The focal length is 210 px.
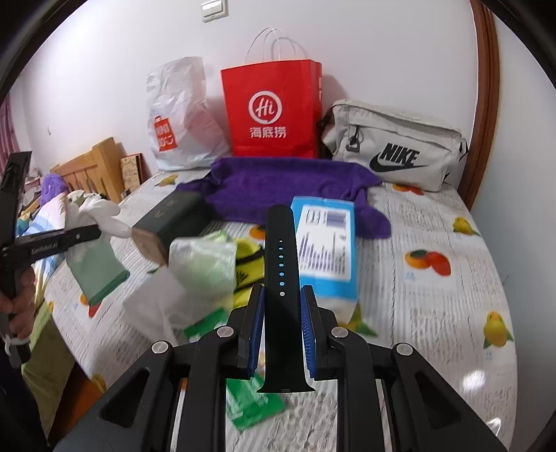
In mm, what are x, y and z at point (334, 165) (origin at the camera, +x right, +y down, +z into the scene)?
(117, -161, 457)

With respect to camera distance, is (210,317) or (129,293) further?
(129,293)

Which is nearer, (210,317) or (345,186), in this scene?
(210,317)

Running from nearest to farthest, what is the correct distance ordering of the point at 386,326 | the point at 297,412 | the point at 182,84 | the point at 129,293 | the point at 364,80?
the point at 297,412
the point at 386,326
the point at 129,293
the point at 182,84
the point at 364,80

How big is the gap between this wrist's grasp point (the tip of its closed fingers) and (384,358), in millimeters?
75

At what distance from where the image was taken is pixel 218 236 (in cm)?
25.3

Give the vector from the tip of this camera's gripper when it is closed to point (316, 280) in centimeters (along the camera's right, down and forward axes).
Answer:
(3.1, 0.5, 7.0)

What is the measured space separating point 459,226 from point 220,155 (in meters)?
0.61

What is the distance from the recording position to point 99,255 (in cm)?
18.2

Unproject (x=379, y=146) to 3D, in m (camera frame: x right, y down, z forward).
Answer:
(0.213, -0.198, 0.407)

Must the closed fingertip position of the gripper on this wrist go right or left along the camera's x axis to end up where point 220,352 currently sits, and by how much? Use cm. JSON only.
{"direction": "left", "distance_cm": 2.3}

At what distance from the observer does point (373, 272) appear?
0.27 meters

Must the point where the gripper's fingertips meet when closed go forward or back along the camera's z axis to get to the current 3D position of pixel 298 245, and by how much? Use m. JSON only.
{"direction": "forward", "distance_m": 0.103}

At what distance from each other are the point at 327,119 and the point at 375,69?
0.678ft

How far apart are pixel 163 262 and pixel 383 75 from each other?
25.76 inches

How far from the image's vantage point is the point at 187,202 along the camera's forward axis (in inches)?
12.31

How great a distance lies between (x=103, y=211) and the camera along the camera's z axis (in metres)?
0.19

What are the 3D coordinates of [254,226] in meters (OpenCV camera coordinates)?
(-0.046, -0.016, 0.352)

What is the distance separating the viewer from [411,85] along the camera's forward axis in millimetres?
389

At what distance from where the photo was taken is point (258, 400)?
0.514 feet

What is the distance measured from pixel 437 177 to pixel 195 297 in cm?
54.2

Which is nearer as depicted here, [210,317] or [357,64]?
[210,317]

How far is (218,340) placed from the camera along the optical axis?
69 millimetres

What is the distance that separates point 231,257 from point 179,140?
0.43 metres

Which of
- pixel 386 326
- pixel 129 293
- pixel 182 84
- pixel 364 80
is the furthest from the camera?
pixel 364 80

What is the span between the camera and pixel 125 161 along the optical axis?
30.32 inches

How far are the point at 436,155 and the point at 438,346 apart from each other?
408mm
